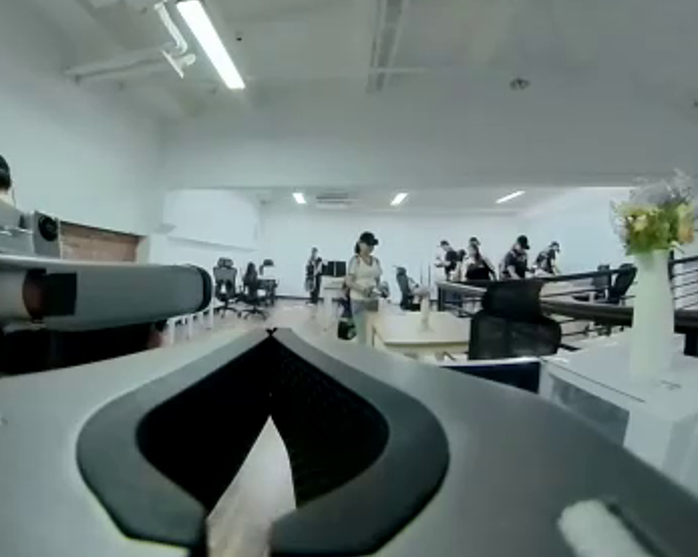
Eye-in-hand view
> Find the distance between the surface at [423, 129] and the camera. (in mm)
3390
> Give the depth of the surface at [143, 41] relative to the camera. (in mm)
1756
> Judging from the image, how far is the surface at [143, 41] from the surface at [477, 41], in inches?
135.7
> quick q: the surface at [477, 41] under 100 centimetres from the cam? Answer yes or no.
no
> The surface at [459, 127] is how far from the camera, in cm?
335.6
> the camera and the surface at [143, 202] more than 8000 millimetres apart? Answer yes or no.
no
